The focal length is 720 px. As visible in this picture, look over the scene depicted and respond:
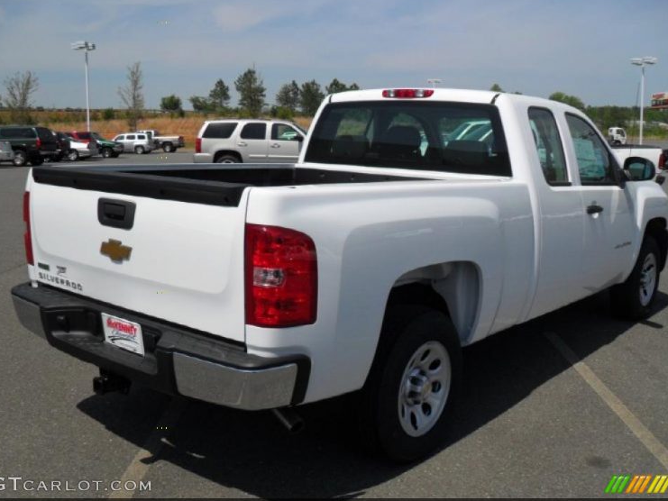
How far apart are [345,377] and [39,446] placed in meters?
1.79

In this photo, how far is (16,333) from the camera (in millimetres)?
5726

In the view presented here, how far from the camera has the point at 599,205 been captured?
200 inches

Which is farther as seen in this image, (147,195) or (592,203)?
(592,203)

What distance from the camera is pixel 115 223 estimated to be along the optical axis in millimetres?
3375

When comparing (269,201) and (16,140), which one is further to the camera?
(16,140)

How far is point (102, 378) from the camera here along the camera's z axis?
3.72m

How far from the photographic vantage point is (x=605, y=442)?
3960mm

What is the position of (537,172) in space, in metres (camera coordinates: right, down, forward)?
(1.26, -0.48, 4.41)

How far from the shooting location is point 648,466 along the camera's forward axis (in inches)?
146

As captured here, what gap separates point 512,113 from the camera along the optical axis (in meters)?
4.49

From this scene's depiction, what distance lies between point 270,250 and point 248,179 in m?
2.64

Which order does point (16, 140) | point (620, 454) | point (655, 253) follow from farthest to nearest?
point (16, 140) > point (655, 253) > point (620, 454)

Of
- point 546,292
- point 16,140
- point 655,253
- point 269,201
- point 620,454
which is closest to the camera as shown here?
point 269,201

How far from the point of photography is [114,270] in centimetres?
341

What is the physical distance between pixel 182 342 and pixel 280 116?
72.5m

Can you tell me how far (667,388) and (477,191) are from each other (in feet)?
7.09

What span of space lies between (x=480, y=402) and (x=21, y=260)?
252 inches

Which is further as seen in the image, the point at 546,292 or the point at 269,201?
the point at 546,292

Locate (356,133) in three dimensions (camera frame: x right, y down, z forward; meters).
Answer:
(0.17, -0.87, 5.35)

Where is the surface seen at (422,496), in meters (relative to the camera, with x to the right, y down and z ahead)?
(0.41, 1.15, 3.36)

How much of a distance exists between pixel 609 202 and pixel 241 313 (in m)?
3.42

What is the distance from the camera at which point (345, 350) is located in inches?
121
